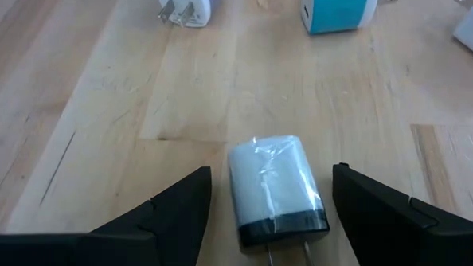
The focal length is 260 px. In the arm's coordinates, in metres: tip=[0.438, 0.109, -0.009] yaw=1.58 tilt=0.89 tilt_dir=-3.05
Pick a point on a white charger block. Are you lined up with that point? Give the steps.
White charger block: at (274, 193)
Going straight down, the gripper lands at: (278, 180)
Gap right in the image: about -0.001 m
Gap up in the image: about -0.012 m
Image right, in the arm's axes = (cos(yaw), sin(yaw)) = (cos(1.58), sin(1.58)) = (-0.009, 1.000)
Image up, in the arm's axes = (-sin(yaw), cos(yaw)) = (-1.000, -0.009)
Move = gap right * image right + gap up * image up = -0.001 * (-0.009, 1.000) + (-0.012) * (-1.000, -0.009) = (0.012, -0.001) m
New position = tip + move = (0.438, 0.109) + (0.012, -0.001) = (0.450, 0.108) m
Length of the move = sqrt(0.012^2 + (-0.001)^2) = 0.012 m
Lined up (within 0.02 m)? 0.012 < 0.02, so yes
